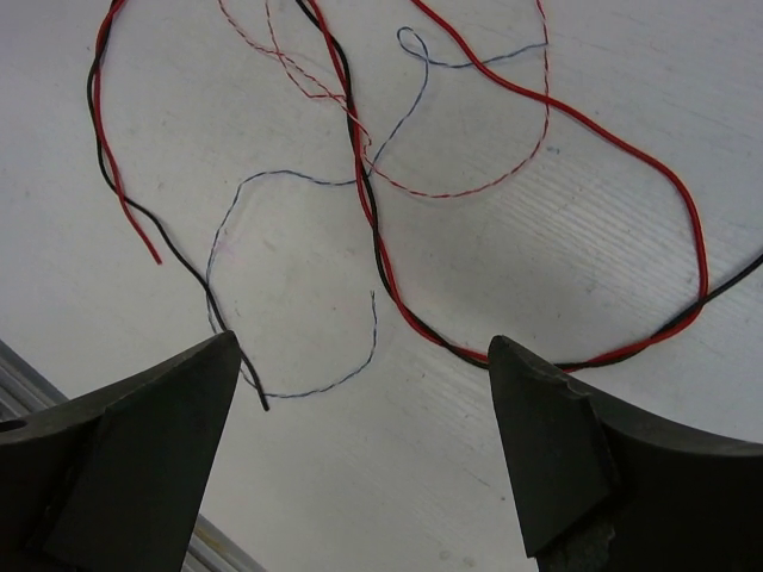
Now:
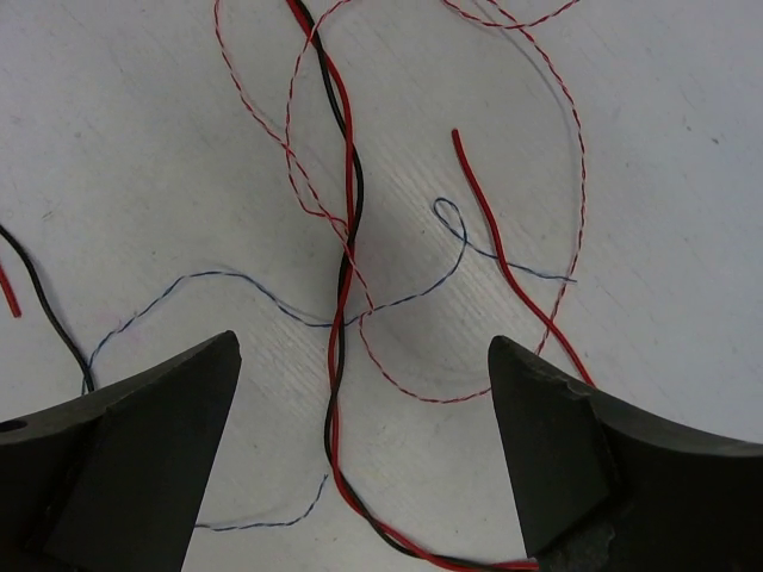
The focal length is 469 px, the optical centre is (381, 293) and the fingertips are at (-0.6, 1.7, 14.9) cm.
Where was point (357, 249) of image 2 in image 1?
[358, 111]
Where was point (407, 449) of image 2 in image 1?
[457, 269]
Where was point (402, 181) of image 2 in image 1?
[376, 43]
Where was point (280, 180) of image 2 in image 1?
[290, 87]
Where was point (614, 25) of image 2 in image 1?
out of view
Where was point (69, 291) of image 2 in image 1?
[184, 233]
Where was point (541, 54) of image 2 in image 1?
out of view
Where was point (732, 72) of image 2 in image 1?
out of view
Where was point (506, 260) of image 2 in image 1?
[480, 61]
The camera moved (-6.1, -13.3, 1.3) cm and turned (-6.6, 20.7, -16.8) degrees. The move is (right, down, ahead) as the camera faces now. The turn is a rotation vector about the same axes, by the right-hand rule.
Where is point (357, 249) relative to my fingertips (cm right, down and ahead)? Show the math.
Match in image 1: (358, 111)
Lens distortion: small
Without the rotation = (358, 111) rotated by (6.6, -20.7, 16.8) degrees = (245, 6)
Shift in y = 6 − 249 = -243 px
Pixels from centre = 6 − 293 = -287 px
Depth = (focal length × move down − pixels from centre × move ahead) ÷ shift = (469 × (-13.3) − (-287) × 1.3) ÷ (-243) = (-6237.7 − (-373.1)) ÷ (-243) = -5864.6 ÷ (-243) = 24.1 cm
Right of the camera = (x − centre x) × depth ÷ focal length = (357 − 381) × 24.1 ÷ 469 = -1.2 cm
Down from the camera = (y − centre y) × depth ÷ focal length = (249 − 293) × 24.1 ÷ 469 = -2.3 cm
Offset = (right, down, depth) − fingertips = (-1.2, -2.3, 24.1) − (-0.6, 1.7, 14.9) = (-0.6, -4.0, 9.2) cm
Would closing now pinch that exact spot? no
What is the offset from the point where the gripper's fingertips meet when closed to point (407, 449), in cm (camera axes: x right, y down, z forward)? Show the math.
Match in image 1: (457, 269)
Lens distortion: small
Without the rotation = (457, 269) rotated by (6.6, -20.7, 16.8) degrees = (300, 213)
Shift in y = 213 − 449 = -236 px
Pixels from centre = 213 − 293 = -80 px
Depth = (focal length × move down − pixels from centre × move ahead) ÷ shift = (469 × (-13.3) − (-80) × 1.3) ÷ (-236) = (-6237.7 − (-104)) ÷ (-236) = -6133.7 ÷ (-236) = 26.0 cm
Right of the camera = (x − centre x) × depth ÷ focal length = (407 − 381) × 26.0 ÷ 469 = 1.4 cm
Down from the camera = (y − centre y) × depth ÷ focal length = (449 − 293) × 26.0 ÷ 469 = 8.6 cm
Offset = (right, down, depth) − fingertips = (1.4, 8.6, 26.0) − (-0.6, 1.7, 14.9) = (2.0, 6.9, 11.1) cm
Would closing now pinch that exact spot? no
